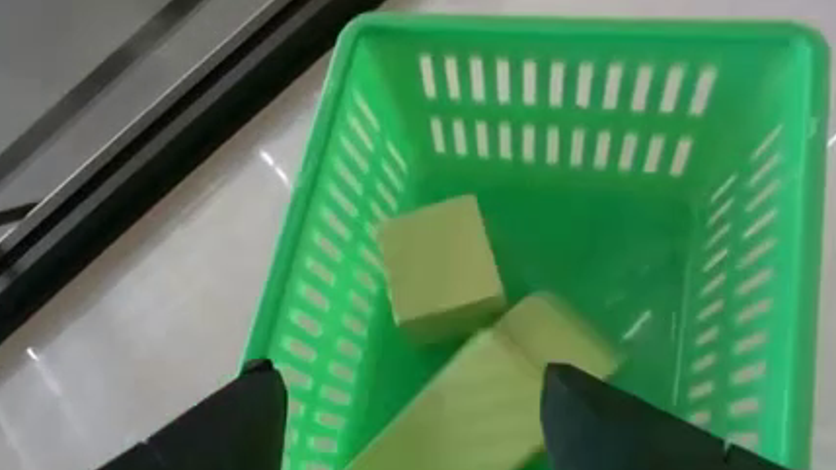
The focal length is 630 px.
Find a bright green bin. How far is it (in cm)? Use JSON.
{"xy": [316, 283], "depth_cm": 17.0}
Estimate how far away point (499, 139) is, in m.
0.20
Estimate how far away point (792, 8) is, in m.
0.20
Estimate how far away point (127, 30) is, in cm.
158.8
